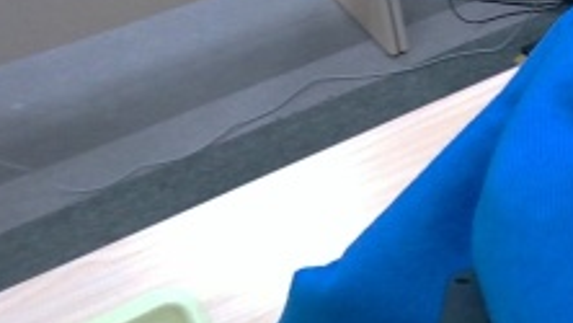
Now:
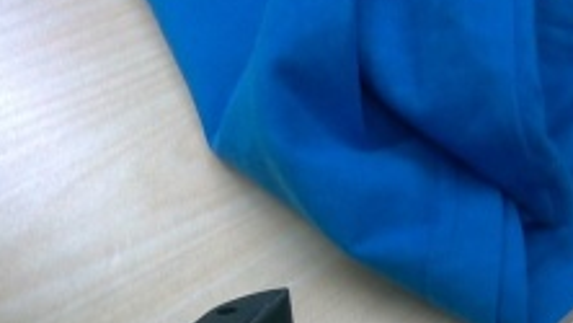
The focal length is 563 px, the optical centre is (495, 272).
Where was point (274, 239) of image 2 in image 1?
out of view
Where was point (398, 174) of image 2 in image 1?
out of view
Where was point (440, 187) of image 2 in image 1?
out of view
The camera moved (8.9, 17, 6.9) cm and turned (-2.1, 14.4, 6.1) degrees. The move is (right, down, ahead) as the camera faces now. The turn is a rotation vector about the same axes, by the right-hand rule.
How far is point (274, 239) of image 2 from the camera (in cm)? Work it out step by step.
In image 1: out of view, so can't triangulate
Depth ≈ 16.4 cm
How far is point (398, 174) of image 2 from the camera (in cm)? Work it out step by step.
In image 1: out of view, so can't triangulate
Depth ≈ 15.7 cm
